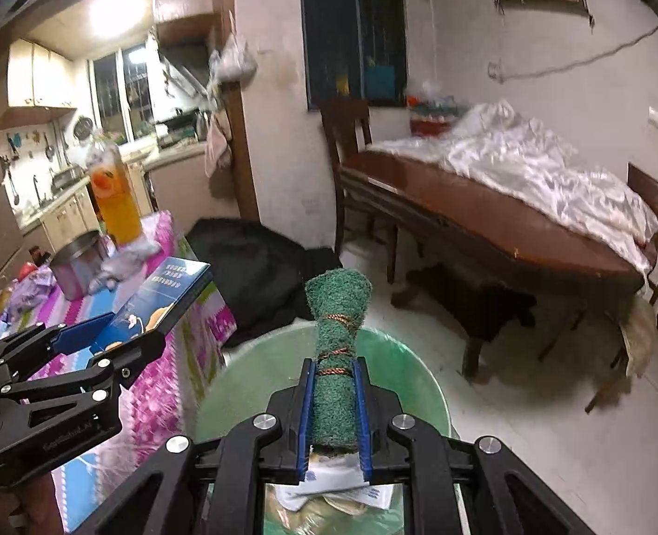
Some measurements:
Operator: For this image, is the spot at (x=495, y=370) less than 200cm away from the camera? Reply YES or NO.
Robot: YES
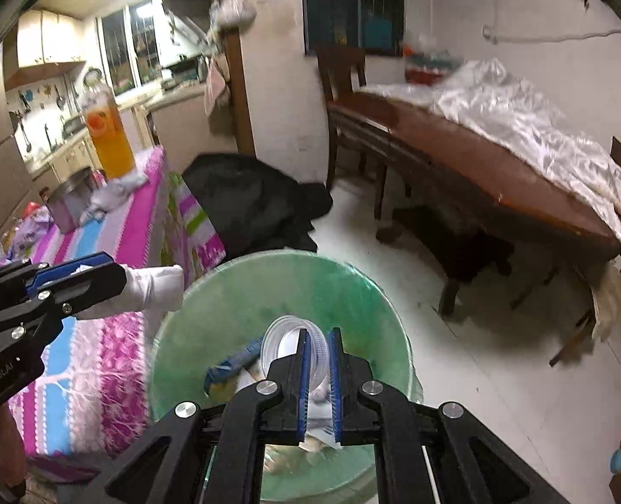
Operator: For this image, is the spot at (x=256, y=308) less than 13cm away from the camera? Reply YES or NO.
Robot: NO
